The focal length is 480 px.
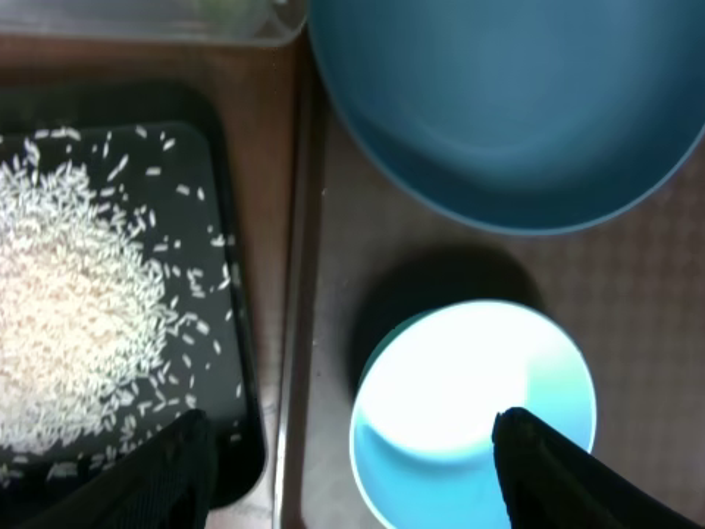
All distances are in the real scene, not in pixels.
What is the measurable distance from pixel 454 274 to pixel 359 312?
0.056 meters

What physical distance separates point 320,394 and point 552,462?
189 mm

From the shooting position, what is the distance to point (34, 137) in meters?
0.217

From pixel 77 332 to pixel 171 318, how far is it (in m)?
0.043

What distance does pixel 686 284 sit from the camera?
0.934 feet

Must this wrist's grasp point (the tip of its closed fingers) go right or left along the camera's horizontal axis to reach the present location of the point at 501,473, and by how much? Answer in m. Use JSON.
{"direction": "right", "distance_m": 0.031}

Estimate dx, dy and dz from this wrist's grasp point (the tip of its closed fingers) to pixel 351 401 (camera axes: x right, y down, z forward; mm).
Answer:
(1, 39, 159)

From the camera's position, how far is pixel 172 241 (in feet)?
0.760

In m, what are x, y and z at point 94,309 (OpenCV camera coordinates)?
(-0.123, 0.021, 0.226)

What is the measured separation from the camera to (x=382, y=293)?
252 millimetres

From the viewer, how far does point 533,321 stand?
240 mm

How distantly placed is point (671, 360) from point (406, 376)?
168 millimetres

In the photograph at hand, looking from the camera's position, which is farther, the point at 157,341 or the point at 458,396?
the point at 458,396

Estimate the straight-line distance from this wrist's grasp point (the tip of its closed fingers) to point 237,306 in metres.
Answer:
0.156

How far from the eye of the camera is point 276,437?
0.817 feet

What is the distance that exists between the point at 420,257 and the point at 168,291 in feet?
0.424

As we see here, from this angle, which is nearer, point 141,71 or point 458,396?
point 141,71

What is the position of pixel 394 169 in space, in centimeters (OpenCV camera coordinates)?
(1.8, -4.2, 21.1)

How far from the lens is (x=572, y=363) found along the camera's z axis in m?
0.240

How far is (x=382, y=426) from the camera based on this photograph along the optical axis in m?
0.256

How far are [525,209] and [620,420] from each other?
154mm

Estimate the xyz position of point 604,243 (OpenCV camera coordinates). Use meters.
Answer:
(0.144, -0.012, 0.273)

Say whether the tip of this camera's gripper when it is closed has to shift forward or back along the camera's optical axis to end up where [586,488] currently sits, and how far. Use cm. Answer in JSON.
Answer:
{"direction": "back", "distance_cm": 3.2}

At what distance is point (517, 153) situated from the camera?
253 millimetres

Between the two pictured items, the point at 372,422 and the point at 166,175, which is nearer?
the point at 166,175
